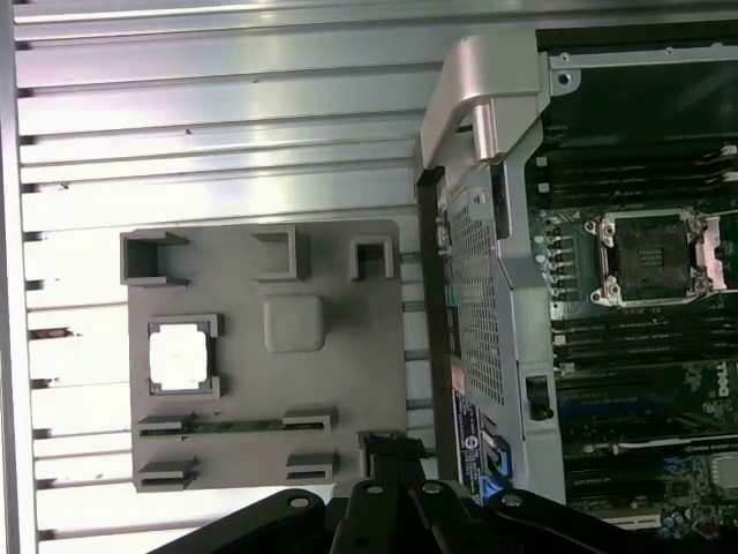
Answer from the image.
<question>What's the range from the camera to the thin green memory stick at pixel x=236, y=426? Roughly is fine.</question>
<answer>Roughly 35 cm</answer>
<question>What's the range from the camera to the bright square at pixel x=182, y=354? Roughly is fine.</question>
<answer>Roughly 35 cm</answer>
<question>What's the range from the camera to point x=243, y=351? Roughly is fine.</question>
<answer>Roughly 36 cm</answer>
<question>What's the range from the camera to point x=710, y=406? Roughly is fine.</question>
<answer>Roughly 36 cm</answer>
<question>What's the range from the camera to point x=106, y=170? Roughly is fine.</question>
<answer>Roughly 37 cm</answer>
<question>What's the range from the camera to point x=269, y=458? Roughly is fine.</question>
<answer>Roughly 36 cm</answer>
